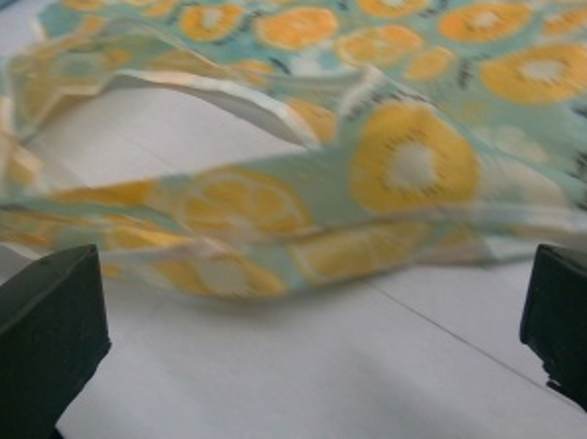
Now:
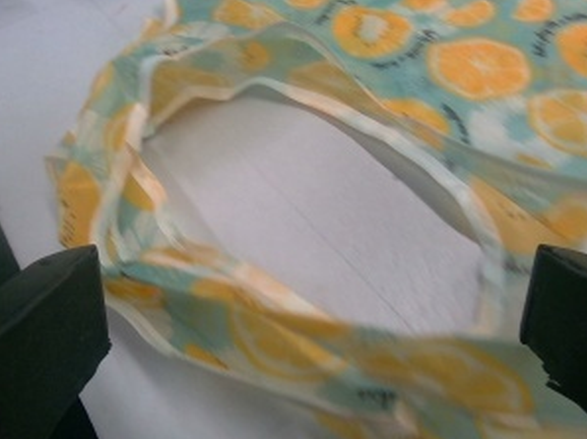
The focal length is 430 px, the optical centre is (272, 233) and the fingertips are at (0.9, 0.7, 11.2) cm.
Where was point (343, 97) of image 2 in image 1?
[189, 69]
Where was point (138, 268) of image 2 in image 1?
[15, 207]
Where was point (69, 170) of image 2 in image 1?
out of view
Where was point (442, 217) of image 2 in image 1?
[274, 134]
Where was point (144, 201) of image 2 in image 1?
[27, 176]
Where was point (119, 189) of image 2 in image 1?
[2, 170]
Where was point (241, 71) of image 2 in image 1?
[106, 71]
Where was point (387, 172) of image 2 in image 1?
[229, 115]
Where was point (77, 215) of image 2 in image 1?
out of view
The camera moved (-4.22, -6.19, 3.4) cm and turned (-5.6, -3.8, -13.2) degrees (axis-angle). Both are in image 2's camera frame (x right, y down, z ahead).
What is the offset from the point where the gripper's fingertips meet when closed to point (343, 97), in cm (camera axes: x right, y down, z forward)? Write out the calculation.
Same point in image 1: (189, 69)
Lens distortion: small
Corrected for the turn = (189, 69) rotated by (5.6, 3.8, 13.2) degrees = (261, 9)
Parallax in y = 9 - 97 = -88 px
Pixels from centre = 9 - 233 = -224 px
Depth = (focal length * move down - pixels from centre * move ahead) / parallax = (430 * (-6.19) - (-224) * 3.4) / (-88) = (-2661.7 - (-761.6)) / (-88) = -1900.1 / (-88) = 21.6 cm
Right of the camera = (x - centre x) * depth / focal length = (343 - 272) * 21.6 / 430 = 3.6 cm
Down from the camera = (y - centre y) * depth / focal length = (97 - 233) * 21.6 / 430 = -6.8 cm
Offset = (right, down, depth) - fingertips = (3.6, -6.8, 21.6) - (0.9, 0.7, 11.2) = (2.7, -7.5, 10.4) cm
Is that point where the fingertips would close? no
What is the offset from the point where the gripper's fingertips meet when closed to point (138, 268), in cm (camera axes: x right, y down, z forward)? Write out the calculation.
Same point in image 1: (15, 207)
Lens distortion: small
Corrected for the turn = (15, 207) rotated by (5.6, 3.8, 13.2) degrees = (65, 112)
Parallax in y = 112 - 268 = -156 px
Pixels from centre = 112 - 233 = -121 px
Depth = (focal length * move down - pixels from centre * move ahead) / parallax = (430 * (-6.19) - (-121) * 3.4) / (-156) = (-2661.7 - (-411.4)) / (-156) = -2250.3 / (-156) = 14.4 cm
Right of the camera = (x - centre x) * depth / focal length = (138 - 272) * 14.4 / 430 = -4.5 cm
Down from the camera = (y - centre y) * depth / focal length = (268 - 233) * 14.4 / 430 = 1.2 cm
Offset = (right, down, depth) - fingertips = (-4.5, 1.2, 14.4) - (0.9, 0.7, 11.2) = (-5.4, 0.5, 3.2) cm
Is that point where the fingertips would close? no
